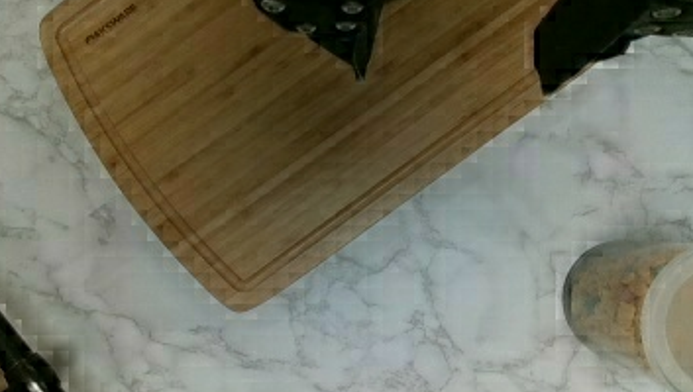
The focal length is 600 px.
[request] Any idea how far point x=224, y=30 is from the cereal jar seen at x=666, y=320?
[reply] 374 millimeters
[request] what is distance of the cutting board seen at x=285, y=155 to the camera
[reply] 485 millimeters
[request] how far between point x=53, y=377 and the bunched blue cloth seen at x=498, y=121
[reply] I can't spot any bunched blue cloth.
